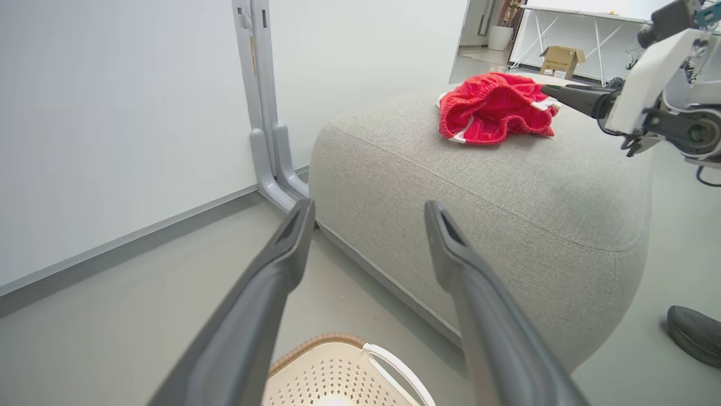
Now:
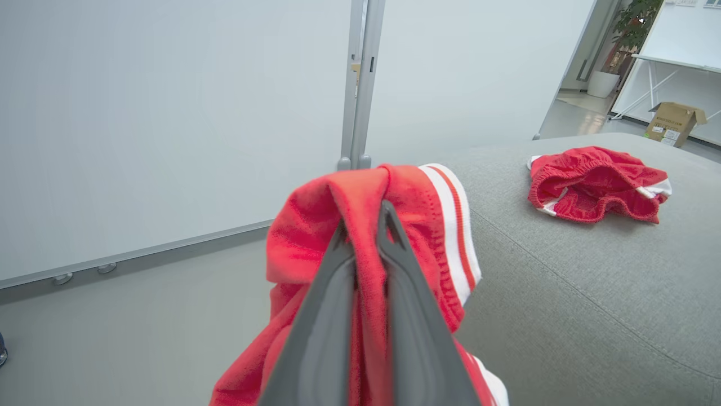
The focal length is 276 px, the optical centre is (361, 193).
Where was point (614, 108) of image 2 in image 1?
[511, 58]
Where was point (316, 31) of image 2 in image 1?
out of view
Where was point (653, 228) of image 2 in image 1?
[550, 140]
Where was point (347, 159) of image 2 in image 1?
[259, 130]
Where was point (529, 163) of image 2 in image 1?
[438, 102]
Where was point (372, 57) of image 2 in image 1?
[262, 10]
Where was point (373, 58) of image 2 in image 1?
[264, 11]
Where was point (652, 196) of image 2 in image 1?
[545, 108]
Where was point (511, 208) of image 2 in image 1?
[426, 144]
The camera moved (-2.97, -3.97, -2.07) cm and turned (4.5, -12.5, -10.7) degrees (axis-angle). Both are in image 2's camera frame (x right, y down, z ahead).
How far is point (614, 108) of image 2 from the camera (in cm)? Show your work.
Match in image 1: (511, 58)
Lens distortion: too large to triangulate
Depth by eye ≈ 319.7 cm
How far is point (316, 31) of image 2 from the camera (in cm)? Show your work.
Match in image 1: out of view, so can't triangulate
Depth by eye ≈ 57.6 cm
